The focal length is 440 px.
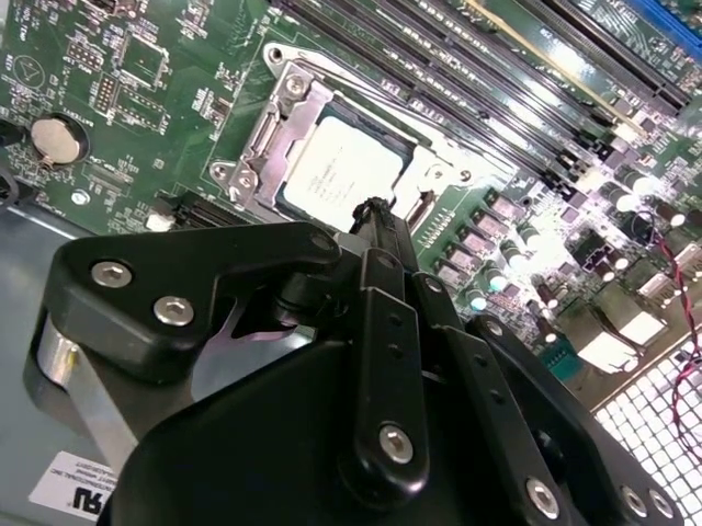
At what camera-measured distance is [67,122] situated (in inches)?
7.27

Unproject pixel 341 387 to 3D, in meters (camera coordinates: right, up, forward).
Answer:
(-0.001, -0.023, 0.078)

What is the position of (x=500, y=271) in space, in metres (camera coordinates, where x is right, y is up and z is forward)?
(0.075, -0.006, 0.215)

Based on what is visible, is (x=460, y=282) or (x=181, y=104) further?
(x=460, y=282)

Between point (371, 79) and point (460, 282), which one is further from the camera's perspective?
point (460, 282)

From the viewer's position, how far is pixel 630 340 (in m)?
0.205

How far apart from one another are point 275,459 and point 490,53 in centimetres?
16.5

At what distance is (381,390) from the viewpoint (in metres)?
0.071

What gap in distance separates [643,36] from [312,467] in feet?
0.639

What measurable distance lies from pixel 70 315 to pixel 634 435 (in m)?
0.224

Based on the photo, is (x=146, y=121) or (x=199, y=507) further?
(x=146, y=121)

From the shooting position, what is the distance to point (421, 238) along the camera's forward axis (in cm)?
21.2

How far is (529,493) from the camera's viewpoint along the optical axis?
0.210 feet

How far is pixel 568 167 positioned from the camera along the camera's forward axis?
0.183 m

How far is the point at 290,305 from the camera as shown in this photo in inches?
4.28

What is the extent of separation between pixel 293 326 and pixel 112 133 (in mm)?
141

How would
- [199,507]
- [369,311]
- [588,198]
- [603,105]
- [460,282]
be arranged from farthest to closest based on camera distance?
[460,282], [588,198], [603,105], [369,311], [199,507]

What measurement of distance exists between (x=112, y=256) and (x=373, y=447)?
5.4cm

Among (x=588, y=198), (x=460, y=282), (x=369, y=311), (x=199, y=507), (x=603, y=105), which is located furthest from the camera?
(x=460, y=282)

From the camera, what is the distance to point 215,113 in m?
0.185

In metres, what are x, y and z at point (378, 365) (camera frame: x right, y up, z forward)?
(0.005, -0.019, 0.077)

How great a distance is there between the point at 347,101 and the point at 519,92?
70 millimetres

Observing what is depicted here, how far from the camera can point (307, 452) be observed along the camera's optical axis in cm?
6.5
